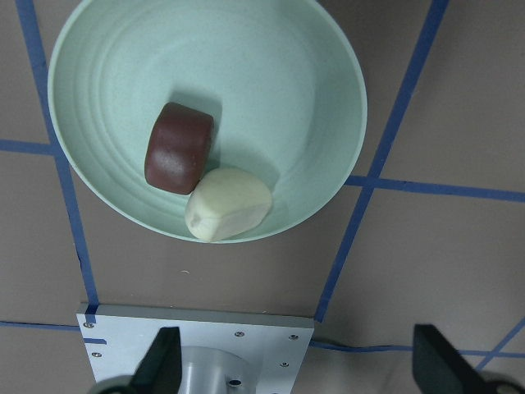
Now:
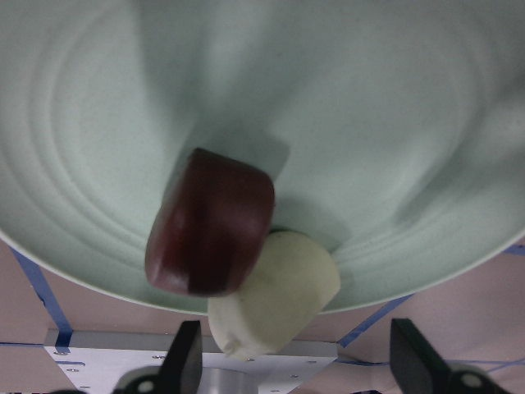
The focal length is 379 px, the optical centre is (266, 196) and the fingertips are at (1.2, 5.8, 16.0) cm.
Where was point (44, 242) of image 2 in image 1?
[89, 168]
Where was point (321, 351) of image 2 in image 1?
[300, 323]
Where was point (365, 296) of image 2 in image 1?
[295, 218]
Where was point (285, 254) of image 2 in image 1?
[231, 174]
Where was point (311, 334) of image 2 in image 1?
[288, 305]
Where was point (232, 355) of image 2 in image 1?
[195, 229]
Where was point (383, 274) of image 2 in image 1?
[305, 199]
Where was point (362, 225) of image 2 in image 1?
[283, 162]
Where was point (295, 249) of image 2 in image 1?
[239, 174]
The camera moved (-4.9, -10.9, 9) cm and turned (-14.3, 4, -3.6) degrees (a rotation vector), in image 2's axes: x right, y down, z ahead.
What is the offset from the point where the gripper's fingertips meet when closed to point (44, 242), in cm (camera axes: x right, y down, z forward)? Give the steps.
Same point in image 1: (89, 168)
Lens distortion: small
Without the rotation = (89, 168) rotated by (14.3, -4, 3.6) degrees = (50, 53)
Disparity in y = 53 - 242 = -189 px
Pixels from centre = 53 - 196 = -143 px
Depth = (focal length * move down - pixels from centre * move ahead) / disparity = (379 * (-10.9) - (-143) * 9) / (-189) = (-4131.1 - (-1287)) / (-189) = -2844.1 / (-189) = 15.0 cm
Right of the camera = (x - centre x) * depth / focal length = (44 - 266) * 15.0 / 379 = -8.8 cm
Down from the camera = (y - centre y) * depth / focal length = (242 - 196) * 15.0 / 379 = 1.8 cm
Offset = (right, down, depth) - fingertips = (-8.8, 1.8, 15.0) - (1.2, 5.8, 16.0) = (-10.0, -4.0, -1.0) cm
Would the fingertips close on that exact spot? no
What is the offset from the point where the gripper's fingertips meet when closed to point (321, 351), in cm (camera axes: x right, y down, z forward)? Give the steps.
Same point in image 1: (300, 323)
Lens distortion: small
Without the rotation = (300, 323) rotated by (14.3, -4, 3.6) degrees = (268, 225)
Disparity in y = 225 - 351 = -126 px
Pixels from centre = 225 - 196 = 29 px
Depth = (focal length * move down - pixels from centre * move ahead) / disparity = (379 * (-10.9) - 29 * 9) / (-126) = (-4131.1 - 261) / (-126) = -4392.1 / (-126) = 34.9 cm
Right of the camera = (x - centre x) * depth / focal length = (321 - 266) * 34.9 / 379 = 5.1 cm
Down from the camera = (y - centre y) * depth / focal length = (351 - 196) * 34.9 / 379 = 14.3 cm
Offset = (right, down, depth) - fingertips = (5.1, 14.3, 34.9) - (1.2, 5.8, 16.0) = (3.9, 8.5, 18.9) cm
Would the fingertips close on that exact spot? no
